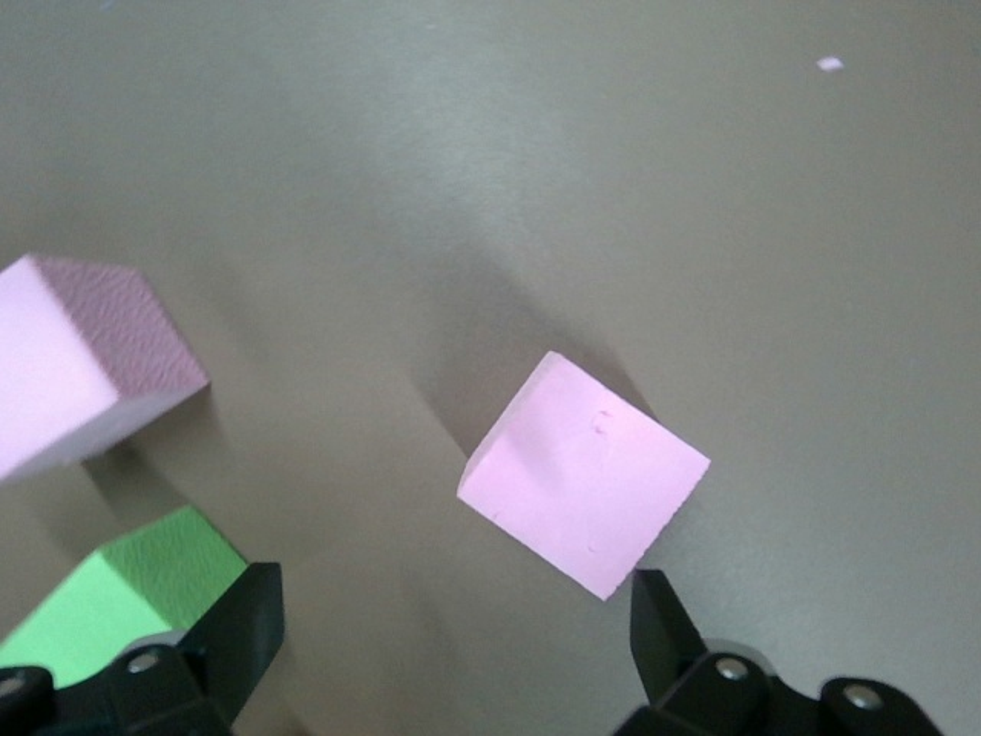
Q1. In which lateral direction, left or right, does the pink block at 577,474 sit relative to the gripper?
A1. right

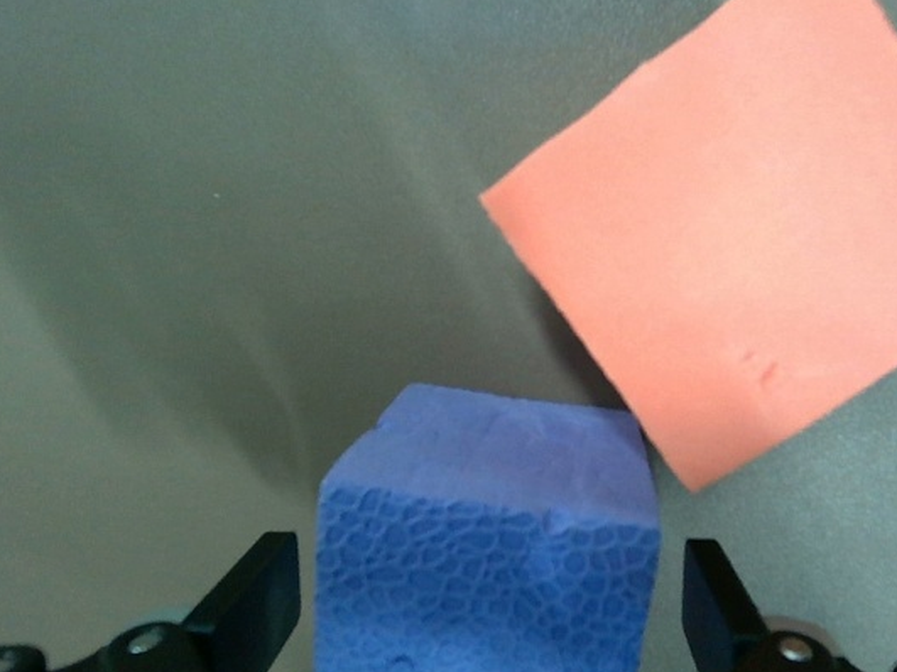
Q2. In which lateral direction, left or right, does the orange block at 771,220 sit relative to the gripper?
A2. right

